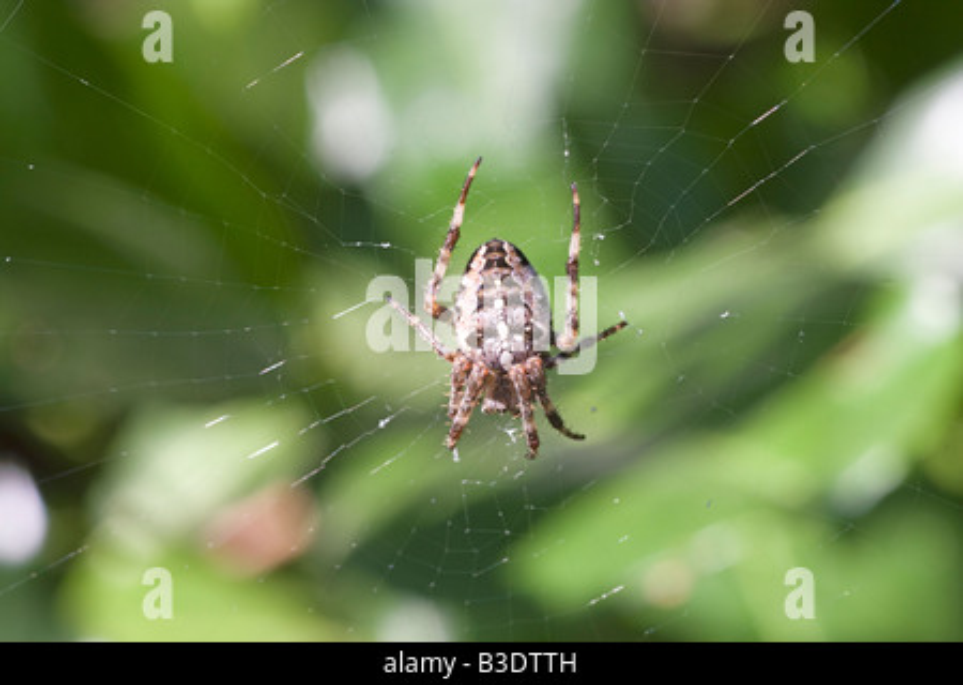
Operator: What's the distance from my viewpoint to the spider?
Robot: around 0.123 m
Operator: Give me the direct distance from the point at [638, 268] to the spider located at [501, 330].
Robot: around 0.027 m
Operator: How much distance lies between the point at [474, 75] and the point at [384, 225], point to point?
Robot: around 0.013 m
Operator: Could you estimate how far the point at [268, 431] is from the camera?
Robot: around 0.102 m
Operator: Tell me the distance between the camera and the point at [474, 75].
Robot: around 0.098 m
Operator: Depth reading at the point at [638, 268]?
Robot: around 0.098 m
